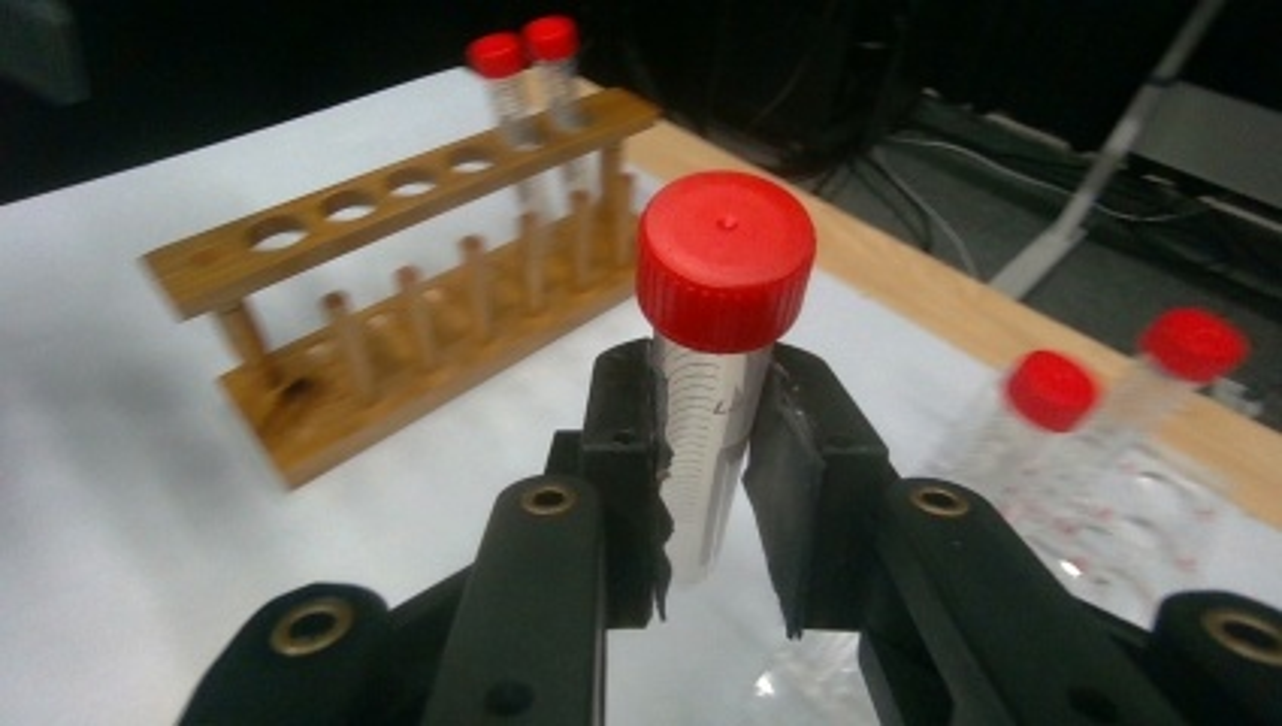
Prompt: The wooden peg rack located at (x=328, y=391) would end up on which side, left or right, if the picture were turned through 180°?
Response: right

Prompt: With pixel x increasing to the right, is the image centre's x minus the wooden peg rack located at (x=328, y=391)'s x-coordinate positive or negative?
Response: positive

